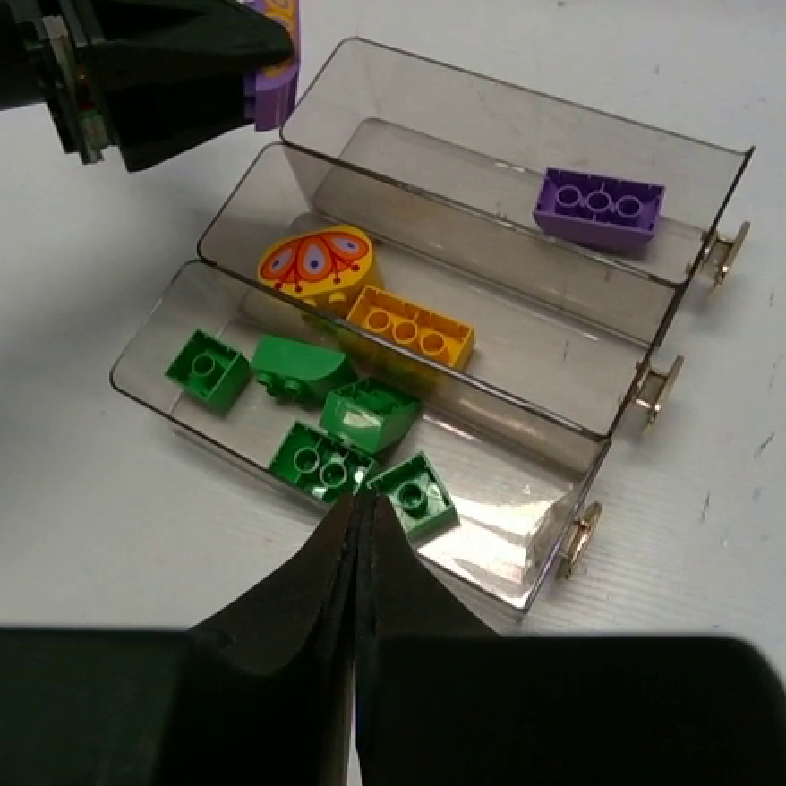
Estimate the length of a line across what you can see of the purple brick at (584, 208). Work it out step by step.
Actual size: about 6.3 cm
Edge pixels: (537, 201), (655, 221)
Apparent size = sqrt((655 - 537)^2 + (221 - 201)^2) = 120 px
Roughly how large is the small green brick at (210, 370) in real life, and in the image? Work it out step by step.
Actual size: about 3.9 cm
Edge pixels: (183, 350), (241, 393)
Apparent size = sqrt((241 - 183)^2 + (393 - 350)^2) = 72 px
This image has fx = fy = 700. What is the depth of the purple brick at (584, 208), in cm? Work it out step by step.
Distance = focal length * actual size / apparent size = 700 * 6.3 / 120 = 36.8 cm
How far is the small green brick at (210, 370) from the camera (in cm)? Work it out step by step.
Distance = focal length * actual size / apparent size = 700 * 3.9 / 72 = 37.9 cm
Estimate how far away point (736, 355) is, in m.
0.355
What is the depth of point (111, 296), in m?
0.430
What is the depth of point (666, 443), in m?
0.347
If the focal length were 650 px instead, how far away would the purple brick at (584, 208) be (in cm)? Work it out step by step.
Distance = focal length * actual size / apparent size = 650 * 6.3 / 120 = 34.1 cm
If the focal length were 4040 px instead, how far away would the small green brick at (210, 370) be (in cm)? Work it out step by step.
Distance = focal length * actual size / apparent size = 4040 * 3.9 / 72 = 218.8 cm
